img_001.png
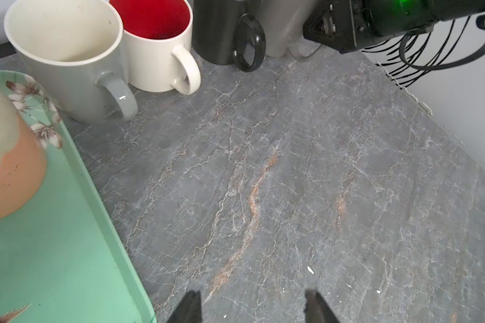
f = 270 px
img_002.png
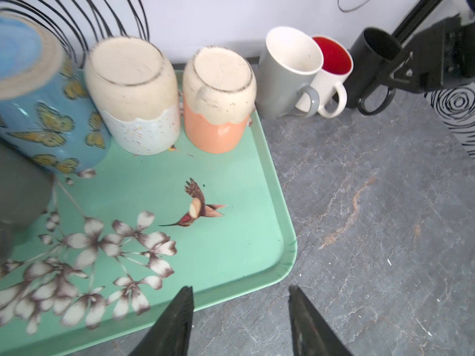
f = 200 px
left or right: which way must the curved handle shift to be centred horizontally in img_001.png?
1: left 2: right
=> 2
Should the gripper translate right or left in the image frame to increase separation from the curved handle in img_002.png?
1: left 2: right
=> 1
